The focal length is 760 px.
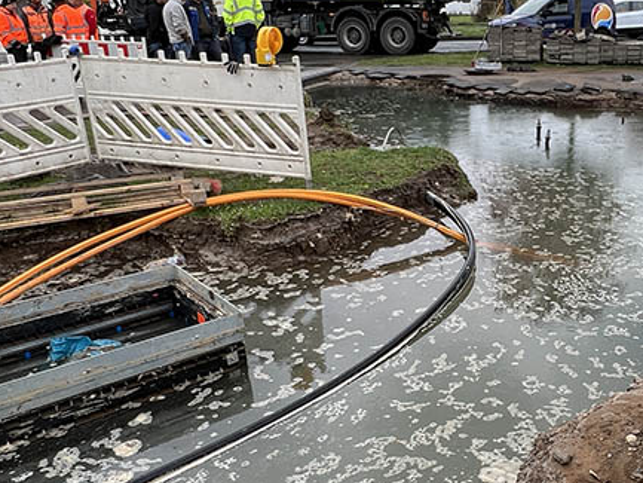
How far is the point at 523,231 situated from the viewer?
7.84 metres

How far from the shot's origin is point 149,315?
19.3 feet

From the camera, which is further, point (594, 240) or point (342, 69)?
point (342, 69)

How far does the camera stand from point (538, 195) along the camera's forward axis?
9.14 metres

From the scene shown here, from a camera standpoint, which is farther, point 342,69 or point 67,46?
point 342,69

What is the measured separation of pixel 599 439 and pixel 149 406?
2.73 meters

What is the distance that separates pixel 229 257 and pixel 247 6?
560cm

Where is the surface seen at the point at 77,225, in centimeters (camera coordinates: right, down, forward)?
(-220, -10, 795)

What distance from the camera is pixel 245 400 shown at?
4879 mm

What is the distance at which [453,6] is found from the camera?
41.8 meters

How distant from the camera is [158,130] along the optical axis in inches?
361

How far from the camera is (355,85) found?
18229mm

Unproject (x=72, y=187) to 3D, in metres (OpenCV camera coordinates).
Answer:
(-2.32, -0.47, 8.25)

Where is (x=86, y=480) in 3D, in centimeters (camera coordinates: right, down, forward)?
(-118, 127, 419)

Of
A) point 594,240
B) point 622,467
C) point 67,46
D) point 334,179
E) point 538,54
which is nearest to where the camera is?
point 622,467

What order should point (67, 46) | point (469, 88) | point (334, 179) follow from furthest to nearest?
point (469, 88) > point (67, 46) > point (334, 179)

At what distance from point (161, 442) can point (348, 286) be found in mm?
2533

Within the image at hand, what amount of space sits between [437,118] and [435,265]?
26.3 ft

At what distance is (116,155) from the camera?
9.47m

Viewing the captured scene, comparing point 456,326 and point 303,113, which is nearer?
point 456,326

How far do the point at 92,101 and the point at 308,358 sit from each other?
5.22m

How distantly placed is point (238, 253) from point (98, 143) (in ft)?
9.78

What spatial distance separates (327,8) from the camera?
21310 mm
